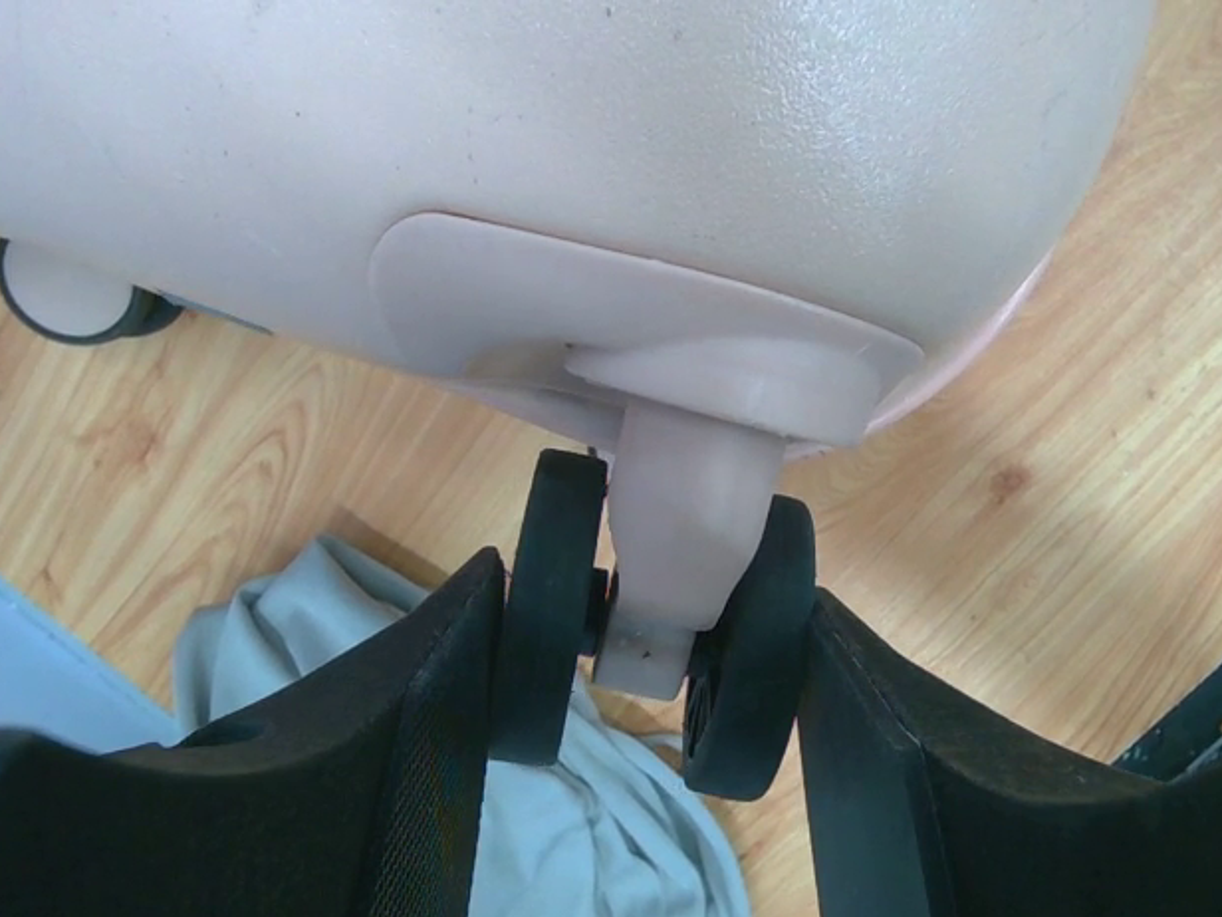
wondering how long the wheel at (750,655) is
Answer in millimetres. 47
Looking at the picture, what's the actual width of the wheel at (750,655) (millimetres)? 17
